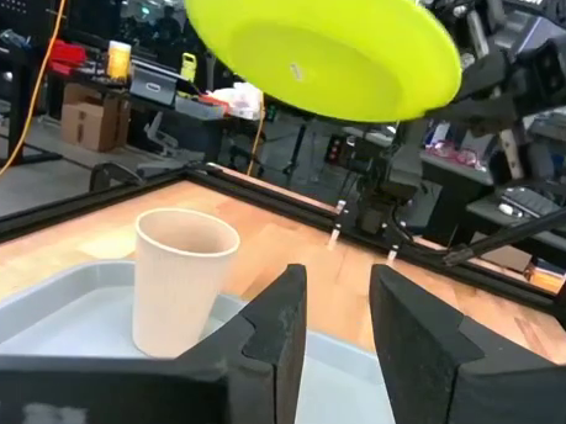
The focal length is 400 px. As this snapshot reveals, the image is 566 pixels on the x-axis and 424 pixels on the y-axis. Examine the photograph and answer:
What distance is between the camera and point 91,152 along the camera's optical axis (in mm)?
2939

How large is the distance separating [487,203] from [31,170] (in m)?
2.450

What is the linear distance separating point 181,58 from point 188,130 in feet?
1.556

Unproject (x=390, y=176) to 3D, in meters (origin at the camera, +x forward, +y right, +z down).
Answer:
(0.646, 0.176, -0.058)

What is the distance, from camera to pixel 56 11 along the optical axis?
1815mm

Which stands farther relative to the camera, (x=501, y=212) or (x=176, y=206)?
(x=501, y=212)

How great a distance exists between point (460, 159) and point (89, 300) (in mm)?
994

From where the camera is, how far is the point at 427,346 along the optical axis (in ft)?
0.211

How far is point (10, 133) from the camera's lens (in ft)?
7.884

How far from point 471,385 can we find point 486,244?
0.681m

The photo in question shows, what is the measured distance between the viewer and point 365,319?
0.473 meters

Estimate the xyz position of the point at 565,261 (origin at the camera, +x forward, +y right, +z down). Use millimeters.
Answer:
(835, 616, 109)

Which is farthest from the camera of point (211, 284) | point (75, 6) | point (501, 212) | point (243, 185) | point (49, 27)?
point (75, 6)

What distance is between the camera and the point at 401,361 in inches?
3.04

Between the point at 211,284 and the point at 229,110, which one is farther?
the point at 229,110

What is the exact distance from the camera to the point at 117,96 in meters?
1.844

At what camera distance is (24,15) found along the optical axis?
1.851 m

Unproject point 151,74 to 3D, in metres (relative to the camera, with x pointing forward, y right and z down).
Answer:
(1.784, -0.582, -0.608)

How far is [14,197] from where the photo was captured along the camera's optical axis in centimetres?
203.6

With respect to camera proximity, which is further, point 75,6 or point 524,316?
point 75,6

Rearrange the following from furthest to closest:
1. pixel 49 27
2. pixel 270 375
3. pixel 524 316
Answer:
pixel 49 27 > pixel 524 316 > pixel 270 375

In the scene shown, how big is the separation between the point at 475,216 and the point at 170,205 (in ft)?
2.417

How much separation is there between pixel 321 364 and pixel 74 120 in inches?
122.28
